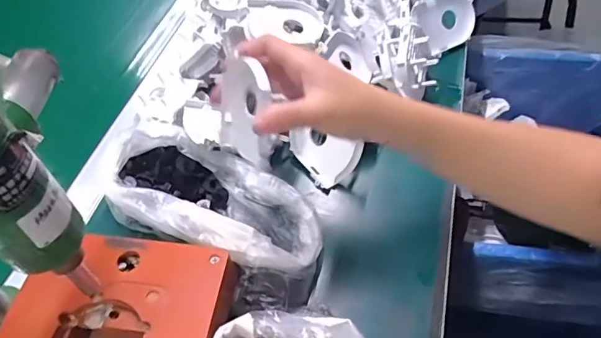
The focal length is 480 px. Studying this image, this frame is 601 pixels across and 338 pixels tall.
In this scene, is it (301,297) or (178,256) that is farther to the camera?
(301,297)

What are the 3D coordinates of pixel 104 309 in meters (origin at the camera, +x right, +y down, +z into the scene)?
(-0.146, 0.104, 0.357)

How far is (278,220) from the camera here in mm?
461

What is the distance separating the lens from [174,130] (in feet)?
1.616

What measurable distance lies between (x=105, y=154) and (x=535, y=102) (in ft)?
2.364

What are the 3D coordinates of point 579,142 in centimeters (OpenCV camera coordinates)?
(21.9, -2.1, 37.6)

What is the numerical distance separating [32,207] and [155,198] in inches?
8.11

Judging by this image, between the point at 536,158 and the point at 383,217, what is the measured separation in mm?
173

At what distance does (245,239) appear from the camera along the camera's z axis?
400mm

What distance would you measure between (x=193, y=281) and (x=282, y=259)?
7.7 cm

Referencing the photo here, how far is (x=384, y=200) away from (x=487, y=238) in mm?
309

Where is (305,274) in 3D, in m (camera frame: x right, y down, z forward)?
(0.005, 0.092, 0.418)

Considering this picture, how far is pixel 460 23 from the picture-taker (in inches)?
23.53

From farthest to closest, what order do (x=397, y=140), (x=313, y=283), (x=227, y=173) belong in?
(x=227, y=173)
(x=313, y=283)
(x=397, y=140)

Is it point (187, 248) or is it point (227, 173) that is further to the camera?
point (227, 173)

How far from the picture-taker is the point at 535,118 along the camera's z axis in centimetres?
87.2

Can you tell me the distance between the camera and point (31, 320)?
348mm

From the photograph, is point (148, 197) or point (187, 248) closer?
point (187, 248)

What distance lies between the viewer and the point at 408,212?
47.4 centimetres

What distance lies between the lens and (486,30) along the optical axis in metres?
1.499

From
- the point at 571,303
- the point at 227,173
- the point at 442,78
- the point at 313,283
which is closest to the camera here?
the point at 313,283

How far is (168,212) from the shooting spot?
1.392 ft

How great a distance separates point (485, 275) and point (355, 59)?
1.105ft
